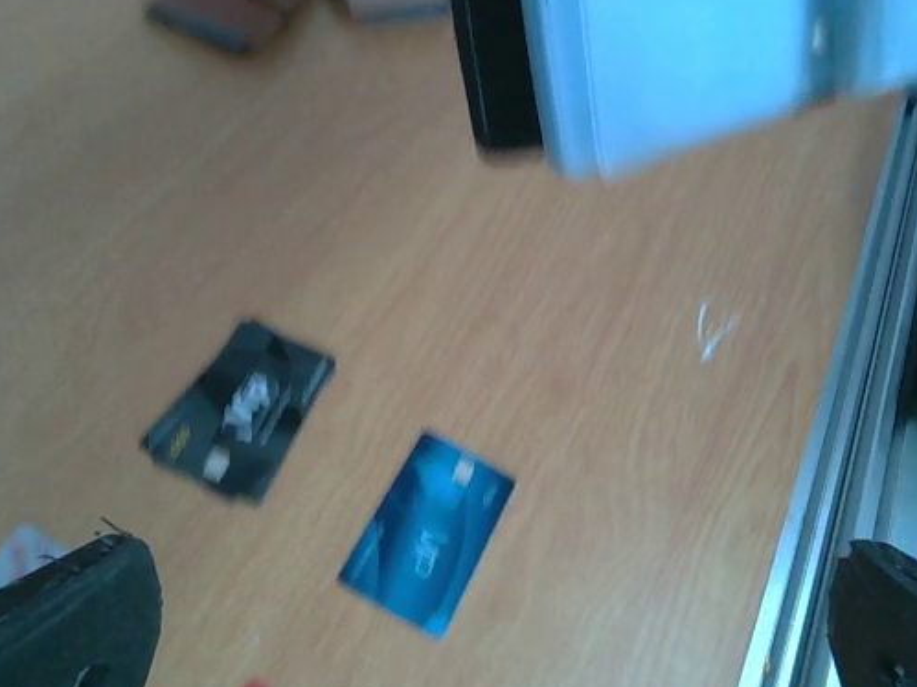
If the black card at (230, 430) were knocked straight sideways toward the closer of the photo's left and right edges, which edge would it head for, right or left? Left.
To tow the black card at (230, 430) further from the centre of the photo, which side of it should the rope be tied to, left or right? Left.
